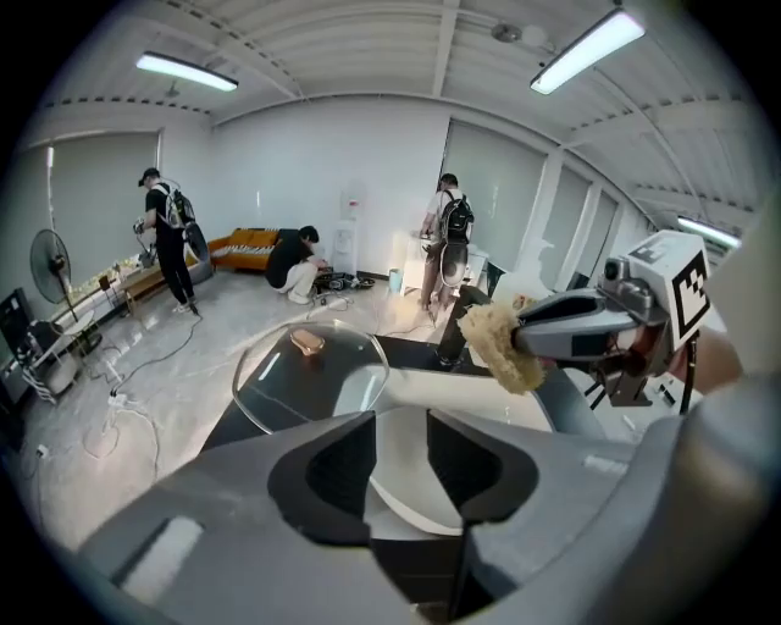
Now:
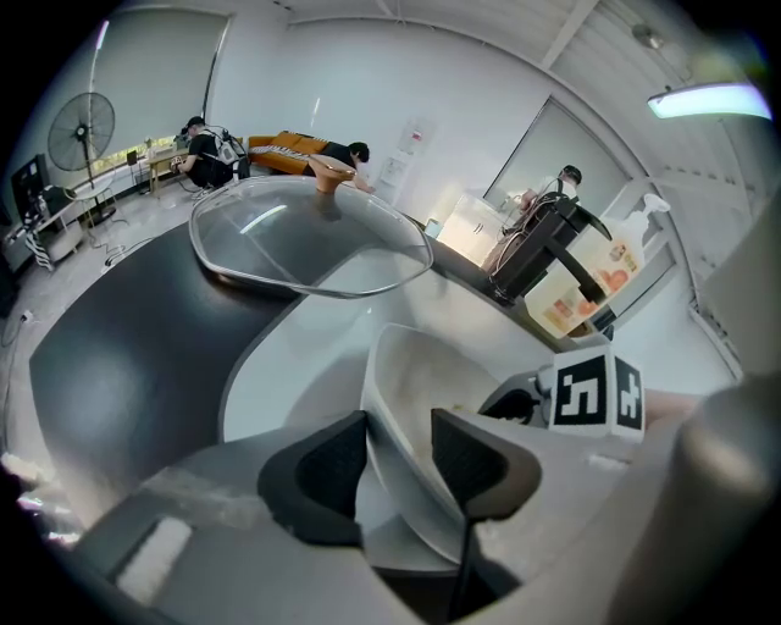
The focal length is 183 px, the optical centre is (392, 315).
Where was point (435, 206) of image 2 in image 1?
[390, 257]
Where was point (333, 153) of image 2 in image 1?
[287, 239]
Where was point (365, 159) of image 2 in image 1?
[316, 239]
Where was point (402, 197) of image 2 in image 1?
[359, 259]
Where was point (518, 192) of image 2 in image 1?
hidden
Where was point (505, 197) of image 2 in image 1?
hidden
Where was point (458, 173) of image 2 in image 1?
[399, 222]
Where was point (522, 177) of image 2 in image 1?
hidden
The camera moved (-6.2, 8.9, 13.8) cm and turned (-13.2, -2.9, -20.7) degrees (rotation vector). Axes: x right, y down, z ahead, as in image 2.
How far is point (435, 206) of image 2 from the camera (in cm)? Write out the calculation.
Match in image 1: (390, 257)
Lens distortion: too large to triangulate
Depth by eye ≈ 211.0 cm
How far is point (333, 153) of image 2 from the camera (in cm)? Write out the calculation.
Match in image 1: (287, 239)
Lens distortion: too large to triangulate
Depth by eye ≈ 129.8 cm
